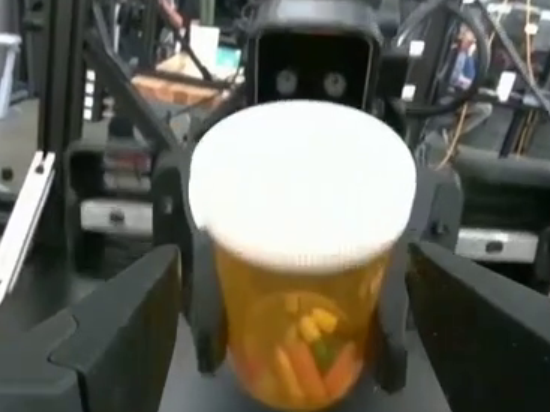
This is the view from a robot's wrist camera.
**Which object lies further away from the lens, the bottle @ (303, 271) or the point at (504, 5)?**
The point at (504, 5)

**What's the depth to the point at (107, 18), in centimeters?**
Approximately 47 cm

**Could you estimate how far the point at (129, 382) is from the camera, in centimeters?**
Approximately 7 cm

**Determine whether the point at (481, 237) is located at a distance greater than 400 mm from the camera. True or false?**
False

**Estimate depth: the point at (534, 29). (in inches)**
Approximately 180 in

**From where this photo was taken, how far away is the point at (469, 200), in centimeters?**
Approximately 19 cm

